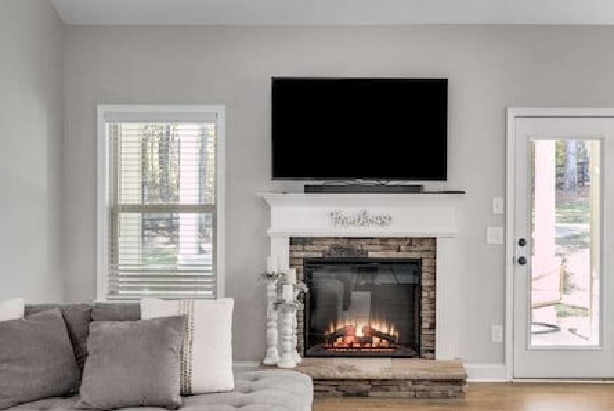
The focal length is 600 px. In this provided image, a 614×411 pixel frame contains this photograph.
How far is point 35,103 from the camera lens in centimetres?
439

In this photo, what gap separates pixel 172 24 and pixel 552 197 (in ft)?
10.5

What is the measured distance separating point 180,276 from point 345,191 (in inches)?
56.9

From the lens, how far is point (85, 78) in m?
4.76

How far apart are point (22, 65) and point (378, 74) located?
2481mm

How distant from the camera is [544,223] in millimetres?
4442

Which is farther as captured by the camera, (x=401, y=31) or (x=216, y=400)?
(x=401, y=31)

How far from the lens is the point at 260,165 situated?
4623 mm

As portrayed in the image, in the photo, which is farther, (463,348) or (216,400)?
(463,348)

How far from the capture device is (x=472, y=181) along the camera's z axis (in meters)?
4.47

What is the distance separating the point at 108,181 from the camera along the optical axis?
15.7ft

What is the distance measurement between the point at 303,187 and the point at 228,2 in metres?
1.46

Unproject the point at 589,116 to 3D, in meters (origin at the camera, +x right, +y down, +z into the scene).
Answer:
(2.15, -0.67, 4.36)

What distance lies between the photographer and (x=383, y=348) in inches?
181

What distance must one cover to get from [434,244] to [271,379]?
196 cm

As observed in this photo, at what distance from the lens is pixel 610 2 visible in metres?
4.10

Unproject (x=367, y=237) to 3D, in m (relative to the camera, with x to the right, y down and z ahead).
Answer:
(0.46, 0.24, 4.52)

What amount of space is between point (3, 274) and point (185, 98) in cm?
175

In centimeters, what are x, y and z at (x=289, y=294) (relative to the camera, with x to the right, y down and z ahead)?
(-12, 63, 430)

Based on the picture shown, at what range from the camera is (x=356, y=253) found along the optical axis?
4551 millimetres
